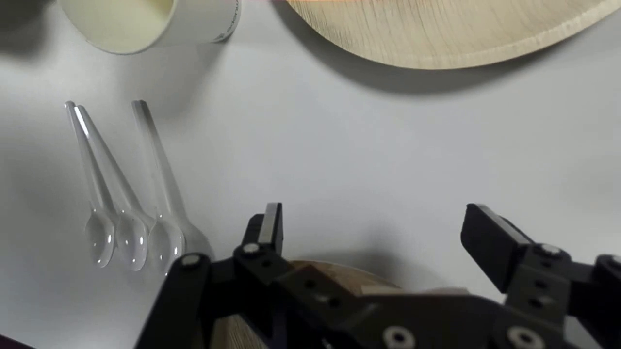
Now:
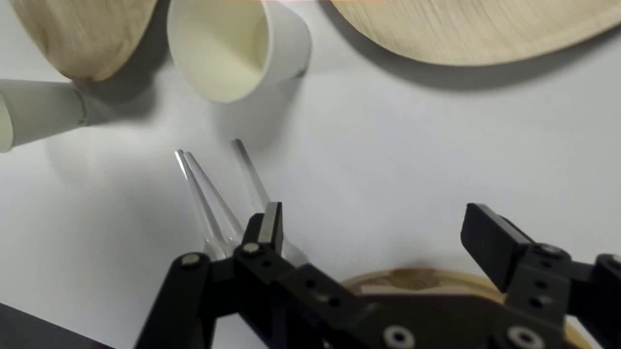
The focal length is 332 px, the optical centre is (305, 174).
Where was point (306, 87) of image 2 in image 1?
[228, 56]
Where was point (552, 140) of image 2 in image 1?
[458, 156]
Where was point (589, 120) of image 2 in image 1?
[492, 142]
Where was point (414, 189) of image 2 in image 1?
[325, 184]
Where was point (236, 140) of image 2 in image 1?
[141, 102]
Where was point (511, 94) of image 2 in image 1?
[429, 104]
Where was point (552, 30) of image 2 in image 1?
[475, 47]
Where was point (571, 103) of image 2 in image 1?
[480, 123]
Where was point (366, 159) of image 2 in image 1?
[282, 146]
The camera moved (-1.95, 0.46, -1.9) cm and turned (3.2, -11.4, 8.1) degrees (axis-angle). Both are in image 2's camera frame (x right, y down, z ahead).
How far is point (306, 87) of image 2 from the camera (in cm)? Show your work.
In image 1: (228, 56)
Lens distortion: small
With the camera's turn undone = (228, 56) rotated by (-3.2, 11.4, -8.1) degrees = (282, 86)
Shift in x = 282 - 306 = -24 px
Pixels from centre = 282 - 305 = -23 px
Depth = (focal length · move right - pixels from centre · move ahead) / shift = (332 · (-1.95) - (-23) · (-1.9)) / (-24) = (-647.4 - 43.7) / (-24) = -691.1 / (-24) = 28.8 cm
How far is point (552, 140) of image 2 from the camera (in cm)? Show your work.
In image 1: (458, 156)
Lens distortion: small
With the camera's turn undone = (458, 156) rotated by (-3.2, 11.4, -8.1) degrees = (543, 145)
Shift in x = 543 - 552 = -9 px, too small to triangulate
Depth by eye ≈ 22.6 cm
